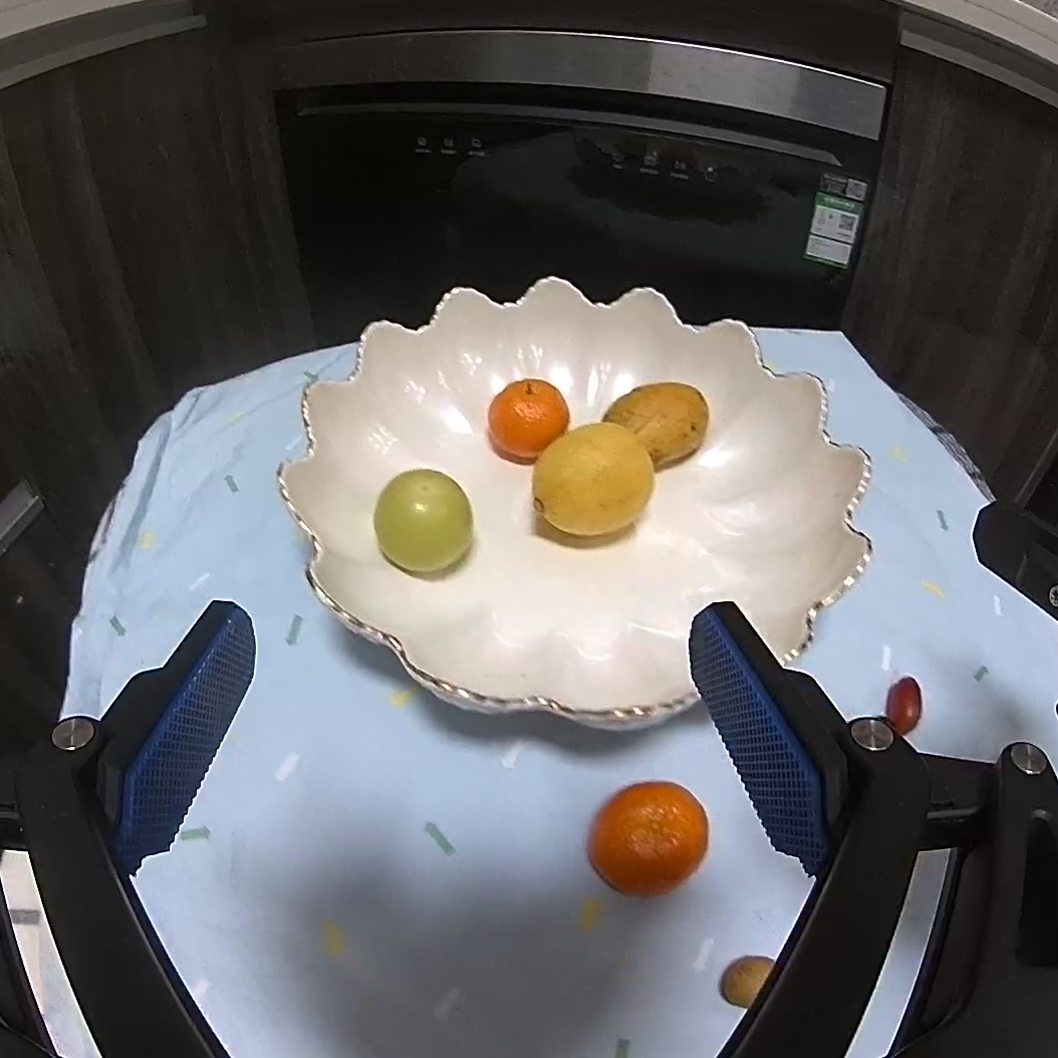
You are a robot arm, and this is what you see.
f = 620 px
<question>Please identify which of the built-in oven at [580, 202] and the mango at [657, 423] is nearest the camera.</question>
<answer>It's the mango.</answer>
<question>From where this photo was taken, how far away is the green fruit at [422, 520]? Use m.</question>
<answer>The camera is 0.276 m from the green fruit at [422, 520].</answer>
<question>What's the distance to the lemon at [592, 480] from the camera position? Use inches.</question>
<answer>Roughly 11.1 in.</answer>
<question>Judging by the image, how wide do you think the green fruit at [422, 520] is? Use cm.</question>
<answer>Around 4.6 cm across.</answer>
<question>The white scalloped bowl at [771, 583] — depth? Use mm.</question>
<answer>It's 268 mm away.</answer>
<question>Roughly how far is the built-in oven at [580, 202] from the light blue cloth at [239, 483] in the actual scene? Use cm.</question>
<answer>39.0 cm or so.</answer>
